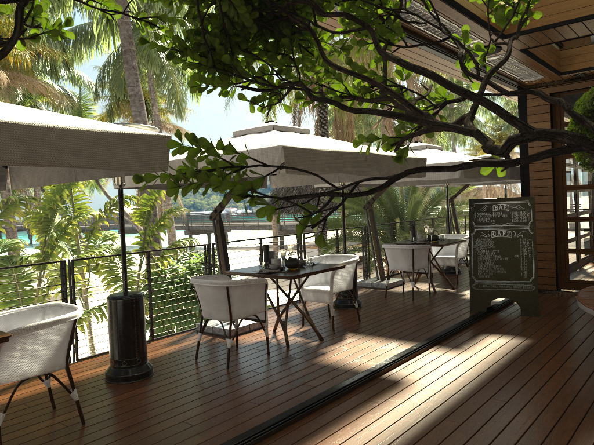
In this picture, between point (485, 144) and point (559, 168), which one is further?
point (559, 168)

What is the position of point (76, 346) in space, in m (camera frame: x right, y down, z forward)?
(-2.12, 1.29, 4.93)

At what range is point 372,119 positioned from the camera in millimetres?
47526

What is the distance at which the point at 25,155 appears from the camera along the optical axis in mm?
2409

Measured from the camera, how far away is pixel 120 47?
79.6ft

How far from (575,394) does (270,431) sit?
2178mm

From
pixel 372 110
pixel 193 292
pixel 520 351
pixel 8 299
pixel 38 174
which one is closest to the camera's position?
pixel 372 110

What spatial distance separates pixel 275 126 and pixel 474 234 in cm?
302

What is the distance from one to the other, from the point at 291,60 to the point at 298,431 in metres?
2.74

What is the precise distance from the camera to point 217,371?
14.7ft

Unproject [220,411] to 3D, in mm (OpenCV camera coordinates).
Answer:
(-538, 1394, 3600)

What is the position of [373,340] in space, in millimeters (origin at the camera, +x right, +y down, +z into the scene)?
(786, 1307, 5256)

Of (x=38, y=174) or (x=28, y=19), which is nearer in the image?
(x=28, y=19)

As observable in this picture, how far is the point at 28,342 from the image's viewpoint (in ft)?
10.5

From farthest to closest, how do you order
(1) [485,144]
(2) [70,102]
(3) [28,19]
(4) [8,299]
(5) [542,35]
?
(2) [70,102] → (4) [8,299] → (5) [542,35] → (3) [28,19] → (1) [485,144]

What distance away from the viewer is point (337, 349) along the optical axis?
500 centimetres

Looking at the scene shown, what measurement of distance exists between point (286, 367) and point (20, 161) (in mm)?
2916

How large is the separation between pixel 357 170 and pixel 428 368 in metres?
1.80

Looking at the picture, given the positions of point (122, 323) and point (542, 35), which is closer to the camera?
point (122, 323)

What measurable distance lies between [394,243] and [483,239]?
70.8 inches

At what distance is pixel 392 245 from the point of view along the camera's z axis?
7306mm

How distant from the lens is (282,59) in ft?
3.60

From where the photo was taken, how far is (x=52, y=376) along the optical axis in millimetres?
3338
